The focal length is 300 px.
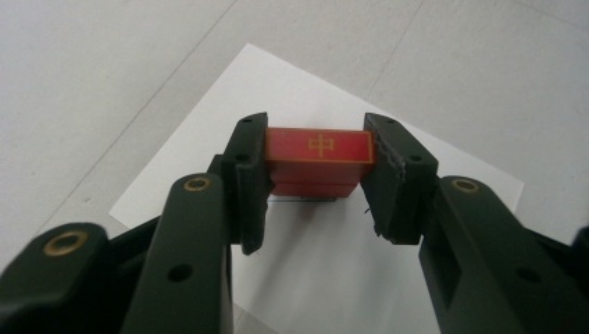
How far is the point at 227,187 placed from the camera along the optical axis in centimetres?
8.2

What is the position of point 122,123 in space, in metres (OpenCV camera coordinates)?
(-0.083, -0.021, 0.145)

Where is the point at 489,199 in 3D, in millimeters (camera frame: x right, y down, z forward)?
(47, 8, 72)

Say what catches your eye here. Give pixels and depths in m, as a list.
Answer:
- red stamp block [316,153]: 0.099 m

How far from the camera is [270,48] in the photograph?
0.521 feet

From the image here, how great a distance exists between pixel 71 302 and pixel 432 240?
0.256ft

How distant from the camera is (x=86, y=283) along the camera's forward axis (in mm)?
52

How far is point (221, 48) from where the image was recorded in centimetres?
15.9

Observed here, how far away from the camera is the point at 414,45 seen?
0.159m

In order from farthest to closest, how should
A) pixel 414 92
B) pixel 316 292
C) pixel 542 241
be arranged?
pixel 414 92 → pixel 316 292 → pixel 542 241

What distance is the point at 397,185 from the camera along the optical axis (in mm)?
83

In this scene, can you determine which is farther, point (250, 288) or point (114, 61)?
point (114, 61)

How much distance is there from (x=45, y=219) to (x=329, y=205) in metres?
0.123

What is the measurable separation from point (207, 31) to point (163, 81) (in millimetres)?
37

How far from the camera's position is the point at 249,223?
0.086 meters

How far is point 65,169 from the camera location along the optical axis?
0.450 ft

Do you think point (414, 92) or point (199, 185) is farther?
point (414, 92)

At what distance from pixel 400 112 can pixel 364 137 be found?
0.054m
